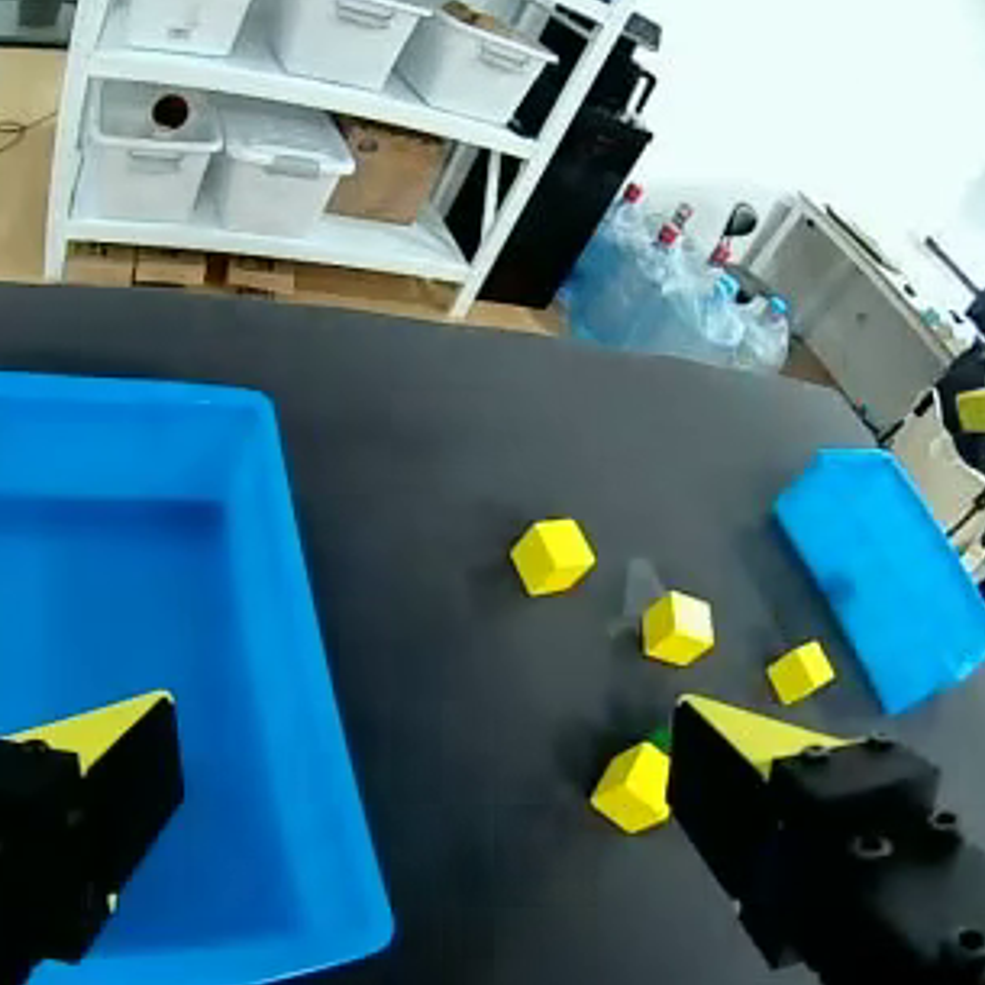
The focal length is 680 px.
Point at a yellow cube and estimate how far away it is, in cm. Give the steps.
Location: (553, 557)
Opposite edges: (518, 573), (587, 538)
Span in pixels = √((587 − 518)² + (573 − 538)²) = 77 px
Actual span ≈ 4.3 cm
Distance from the camera = focal length × actual span / span in pixels = 680 × 4.3 / 77 = 38.0 cm
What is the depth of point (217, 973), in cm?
14.2
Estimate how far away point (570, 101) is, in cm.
146.8
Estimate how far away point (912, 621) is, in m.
0.410
